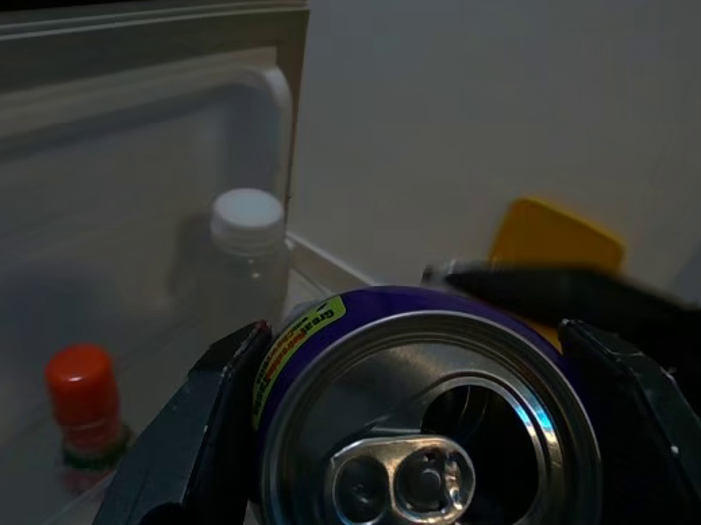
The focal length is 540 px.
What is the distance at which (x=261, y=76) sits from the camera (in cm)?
30.1

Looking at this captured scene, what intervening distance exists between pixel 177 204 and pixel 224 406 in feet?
0.909

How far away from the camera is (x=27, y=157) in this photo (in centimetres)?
24.2

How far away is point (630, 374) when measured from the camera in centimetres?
7.8

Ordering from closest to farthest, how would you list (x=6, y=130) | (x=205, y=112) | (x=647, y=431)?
1. (x=647, y=431)
2. (x=6, y=130)
3. (x=205, y=112)

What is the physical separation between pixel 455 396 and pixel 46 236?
0.848 ft

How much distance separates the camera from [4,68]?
20.1 centimetres

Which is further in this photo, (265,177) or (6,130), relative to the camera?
(265,177)

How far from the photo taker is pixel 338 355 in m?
0.081

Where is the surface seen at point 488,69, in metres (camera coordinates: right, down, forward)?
(0.214, -0.299, 0.833)

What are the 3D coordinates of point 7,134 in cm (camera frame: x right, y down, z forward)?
(-13.2, -4.9, 21.3)

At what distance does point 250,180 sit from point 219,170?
20 millimetres

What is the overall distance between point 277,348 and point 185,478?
0.027 metres

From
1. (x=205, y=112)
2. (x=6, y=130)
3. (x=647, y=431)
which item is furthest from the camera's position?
(x=205, y=112)

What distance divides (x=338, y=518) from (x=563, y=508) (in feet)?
0.110

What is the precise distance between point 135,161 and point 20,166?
0.197 feet

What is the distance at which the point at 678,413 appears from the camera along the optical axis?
71mm

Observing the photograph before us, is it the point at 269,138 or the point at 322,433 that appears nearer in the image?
the point at 322,433

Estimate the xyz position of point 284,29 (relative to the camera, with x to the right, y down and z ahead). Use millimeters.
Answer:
(-36, -129, 302)

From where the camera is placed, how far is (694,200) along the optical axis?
2.556 feet

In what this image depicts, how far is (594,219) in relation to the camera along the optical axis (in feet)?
2.767

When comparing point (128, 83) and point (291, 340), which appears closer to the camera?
point (291, 340)

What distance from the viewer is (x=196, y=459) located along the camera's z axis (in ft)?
0.225
